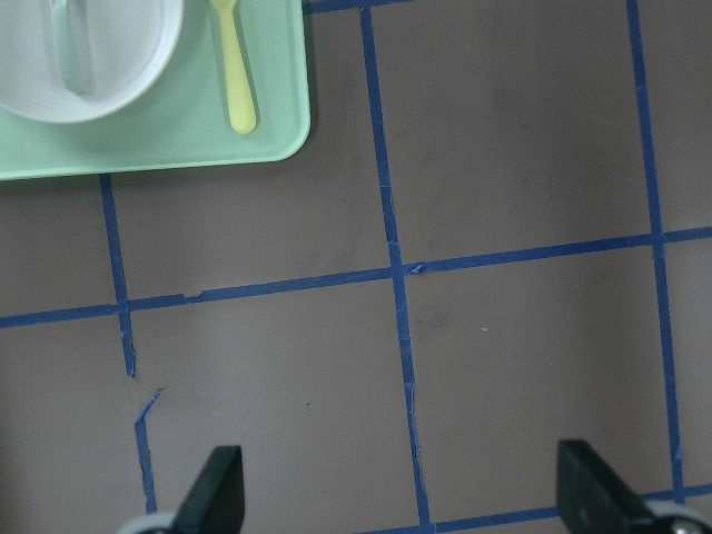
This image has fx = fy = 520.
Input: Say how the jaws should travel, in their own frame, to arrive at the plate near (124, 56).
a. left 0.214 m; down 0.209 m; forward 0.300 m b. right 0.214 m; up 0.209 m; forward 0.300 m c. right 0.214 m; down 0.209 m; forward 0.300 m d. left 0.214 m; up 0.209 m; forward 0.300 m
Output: d
